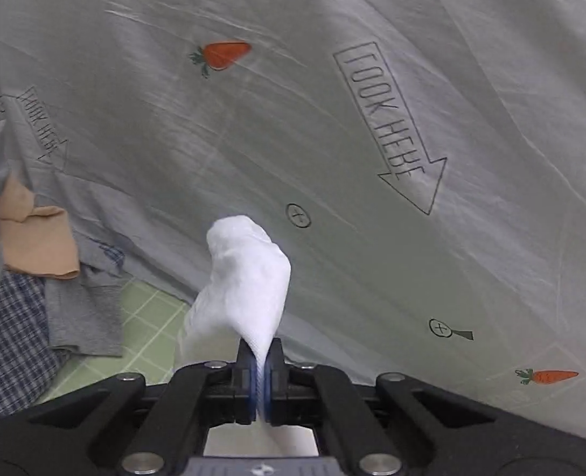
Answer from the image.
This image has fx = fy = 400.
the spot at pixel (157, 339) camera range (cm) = 42.5
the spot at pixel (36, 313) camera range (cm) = 32.2
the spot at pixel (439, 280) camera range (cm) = 36.5
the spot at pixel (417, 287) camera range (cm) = 38.3
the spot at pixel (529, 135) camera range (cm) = 27.9
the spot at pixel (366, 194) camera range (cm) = 35.8
